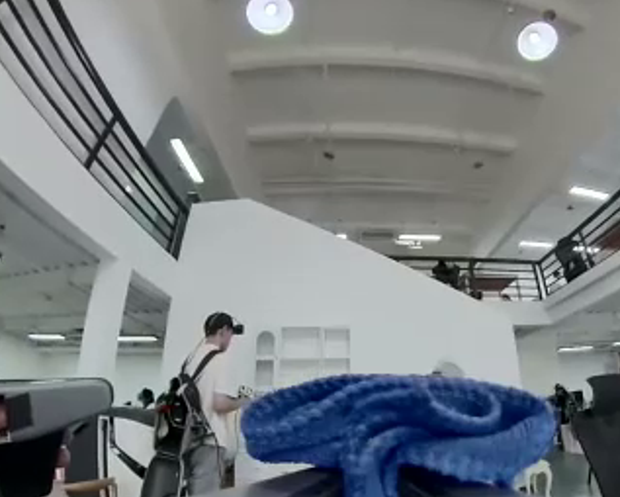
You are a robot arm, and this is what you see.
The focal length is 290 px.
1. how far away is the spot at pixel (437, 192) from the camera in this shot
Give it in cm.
635.6 centimeters
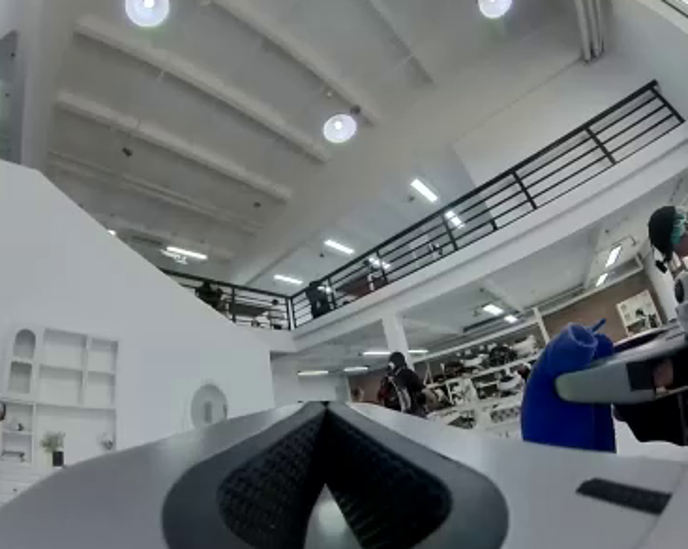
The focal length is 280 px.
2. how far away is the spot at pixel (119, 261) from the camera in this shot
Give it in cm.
235.3 centimeters
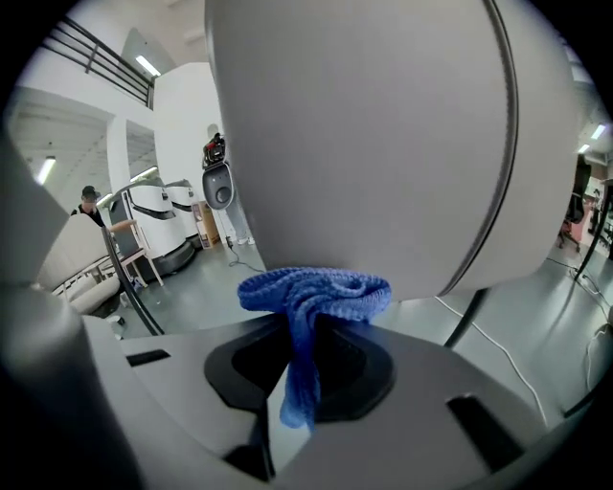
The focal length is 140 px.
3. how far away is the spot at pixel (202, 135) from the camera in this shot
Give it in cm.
163.1 centimeters
